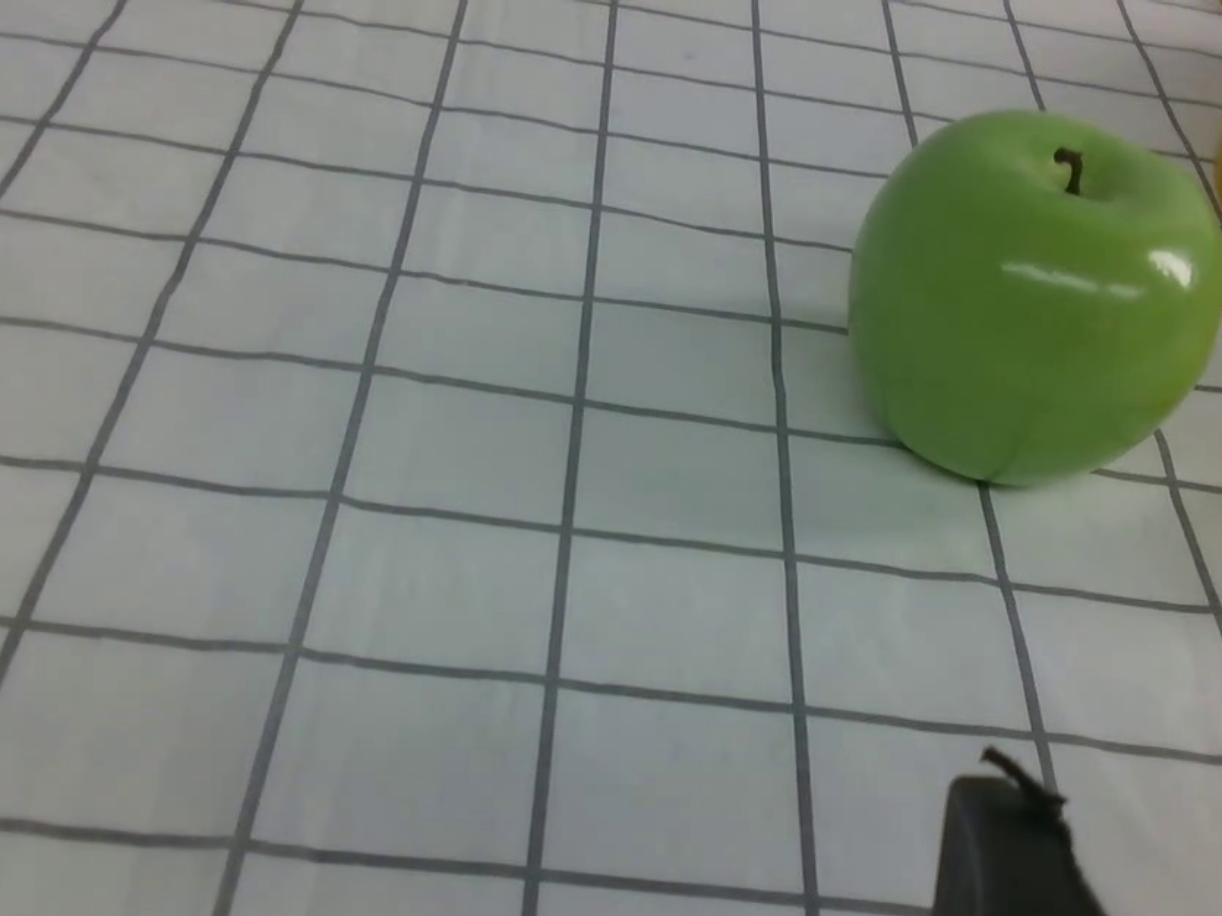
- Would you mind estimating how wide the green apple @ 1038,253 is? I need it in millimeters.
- 77 millimeters
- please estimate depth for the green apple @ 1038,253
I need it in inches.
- 10.3 inches
